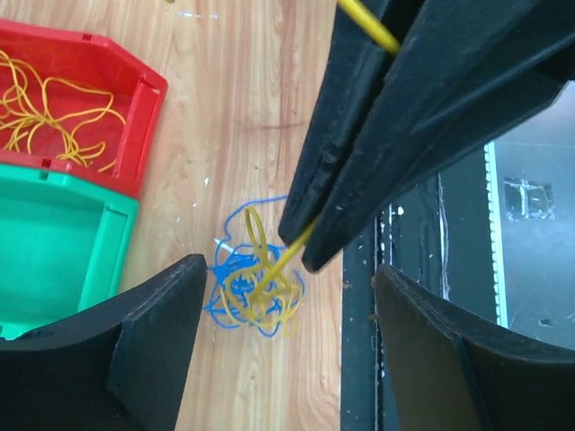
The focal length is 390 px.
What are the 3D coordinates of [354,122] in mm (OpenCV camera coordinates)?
(12, -17, 71)

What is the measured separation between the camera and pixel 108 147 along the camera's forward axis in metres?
0.372

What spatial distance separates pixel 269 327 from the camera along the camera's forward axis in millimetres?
358

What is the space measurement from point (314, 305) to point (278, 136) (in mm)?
175

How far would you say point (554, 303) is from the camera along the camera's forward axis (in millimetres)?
388

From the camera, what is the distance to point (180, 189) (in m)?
0.378

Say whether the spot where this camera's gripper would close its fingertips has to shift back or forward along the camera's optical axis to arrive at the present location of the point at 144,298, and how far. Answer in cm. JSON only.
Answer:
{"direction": "back", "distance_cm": 4.9}

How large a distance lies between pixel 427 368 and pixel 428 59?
2.60 inches

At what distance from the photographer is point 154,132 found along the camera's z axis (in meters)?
0.388

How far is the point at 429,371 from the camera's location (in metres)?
0.087

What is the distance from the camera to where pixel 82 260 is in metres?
0.351

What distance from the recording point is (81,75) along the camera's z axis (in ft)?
1.193

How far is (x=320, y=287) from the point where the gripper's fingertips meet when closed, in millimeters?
229

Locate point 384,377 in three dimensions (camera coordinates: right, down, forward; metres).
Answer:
(0.092, 0.153, 0.362)

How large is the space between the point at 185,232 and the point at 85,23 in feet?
0.817

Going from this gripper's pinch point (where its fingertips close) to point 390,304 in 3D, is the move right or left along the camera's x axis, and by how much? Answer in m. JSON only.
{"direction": "right", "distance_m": 0.031}

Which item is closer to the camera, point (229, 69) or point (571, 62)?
point (571, 62)

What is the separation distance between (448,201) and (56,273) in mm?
385

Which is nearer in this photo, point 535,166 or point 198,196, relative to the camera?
point 198,196

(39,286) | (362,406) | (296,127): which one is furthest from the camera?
(296,127)

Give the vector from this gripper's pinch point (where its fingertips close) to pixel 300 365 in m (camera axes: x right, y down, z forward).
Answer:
(0.011, 0.118, 0.204)

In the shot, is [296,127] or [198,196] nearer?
[198,196]

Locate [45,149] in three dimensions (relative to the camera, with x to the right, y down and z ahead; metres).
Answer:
(-0.230, -0.063, 0.368)

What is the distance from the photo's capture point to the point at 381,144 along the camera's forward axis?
0.222ft

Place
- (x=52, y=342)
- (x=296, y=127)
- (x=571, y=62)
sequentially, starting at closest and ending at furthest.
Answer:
(x=52, y=342), (x=571, y=62), (x=296, y=127)

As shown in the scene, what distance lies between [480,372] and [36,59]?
416 mm

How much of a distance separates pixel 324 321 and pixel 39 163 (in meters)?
0.271
